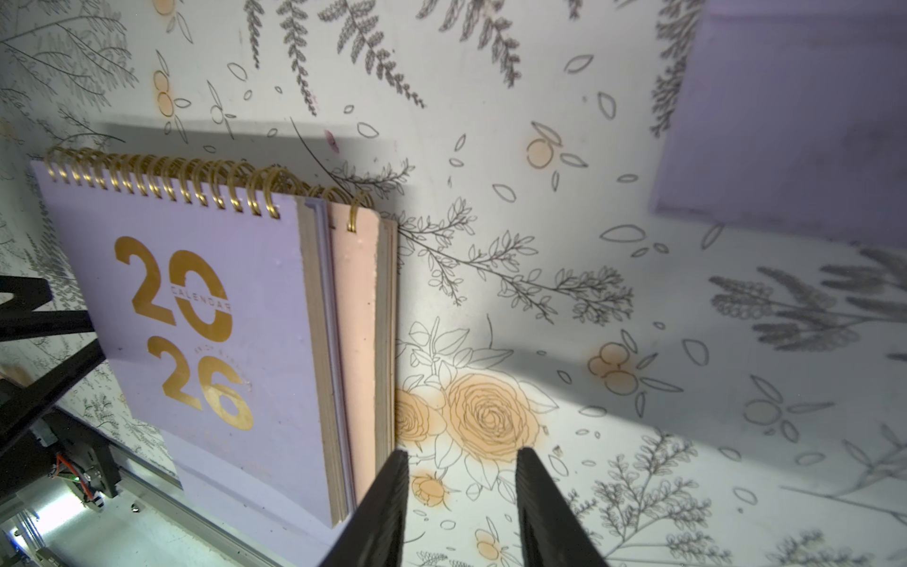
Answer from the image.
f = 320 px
Is the lilac cover at (785, 148) less than 3 inches away from the gripper tips or not? True or false?
=> false
